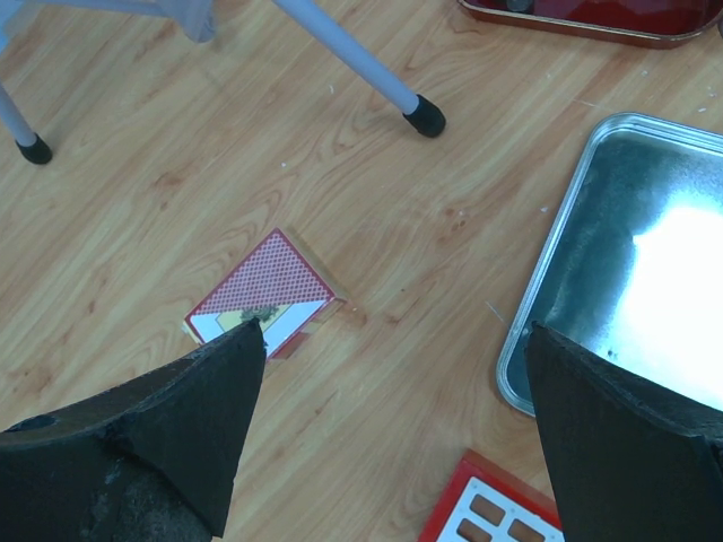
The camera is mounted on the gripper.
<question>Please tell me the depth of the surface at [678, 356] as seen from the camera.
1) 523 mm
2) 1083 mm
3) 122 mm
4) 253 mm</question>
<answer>4</answer>
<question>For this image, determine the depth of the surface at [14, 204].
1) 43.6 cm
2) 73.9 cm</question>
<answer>1</answer>
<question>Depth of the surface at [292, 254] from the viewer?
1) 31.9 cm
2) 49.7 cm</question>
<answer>1</answer>
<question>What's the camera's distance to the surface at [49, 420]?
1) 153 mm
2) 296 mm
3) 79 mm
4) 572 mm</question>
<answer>3</answer>
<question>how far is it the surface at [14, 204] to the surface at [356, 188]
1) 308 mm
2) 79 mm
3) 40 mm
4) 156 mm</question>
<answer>1</answer>
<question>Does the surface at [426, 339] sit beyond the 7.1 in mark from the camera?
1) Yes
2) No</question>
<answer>1</answer>
